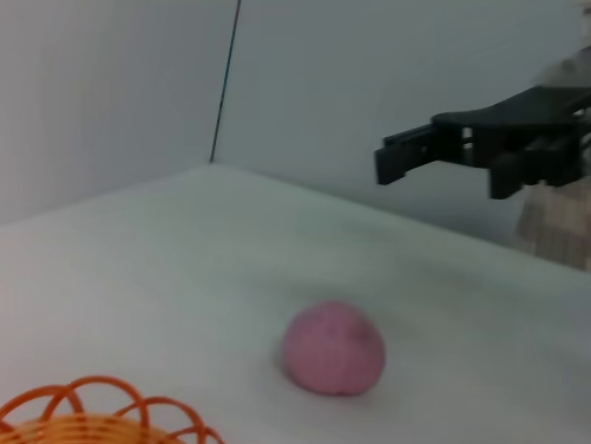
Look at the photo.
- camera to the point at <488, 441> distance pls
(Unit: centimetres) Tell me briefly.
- The depth of the point at <488, 441> is 42.3 centimetres.
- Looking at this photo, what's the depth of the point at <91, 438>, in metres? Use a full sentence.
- Relative to the camera, the point at <91, 438> sits at a depth of 0.320 metres.
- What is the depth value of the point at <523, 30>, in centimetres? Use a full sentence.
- The camera sees the point at <523, 30> at a depth of 76.4 centimetres.
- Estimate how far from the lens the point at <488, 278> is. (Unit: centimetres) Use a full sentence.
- The point at <488, 278> has a depth from the camera of 68.9 centimetres.
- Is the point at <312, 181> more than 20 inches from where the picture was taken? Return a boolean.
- True
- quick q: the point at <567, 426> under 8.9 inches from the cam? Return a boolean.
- False
